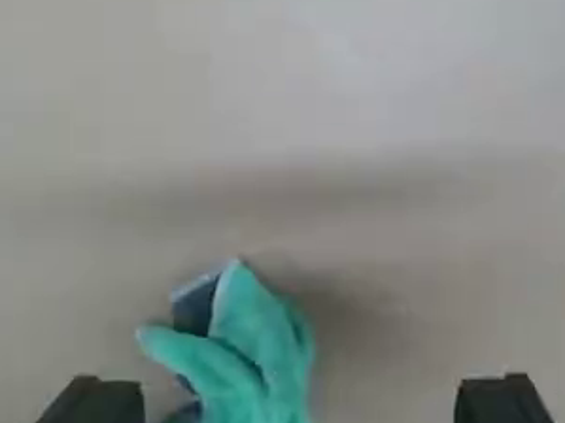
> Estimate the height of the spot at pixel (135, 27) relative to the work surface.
approximately 0.0 centimeters
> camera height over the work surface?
approximately 43.1 centimeters
